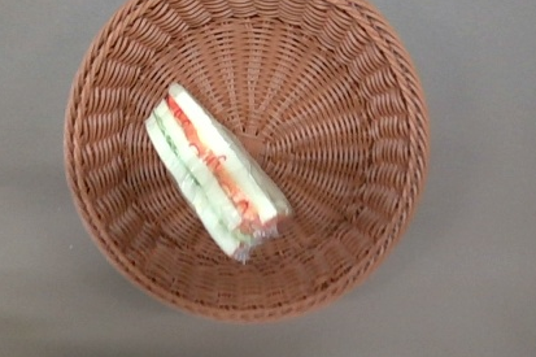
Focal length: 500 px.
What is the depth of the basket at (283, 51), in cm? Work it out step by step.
Real size ~ 28.8 cm
Opposite edges: (65, 138), (427, 138)
Size in the image = 427 - 65 = 362 px
Distance = focal length * real size / size in the image = 500 * 28.8 / 362 = 39.8 cm
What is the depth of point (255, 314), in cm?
45.4
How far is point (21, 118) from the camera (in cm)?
44.7
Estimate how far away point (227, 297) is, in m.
0.46
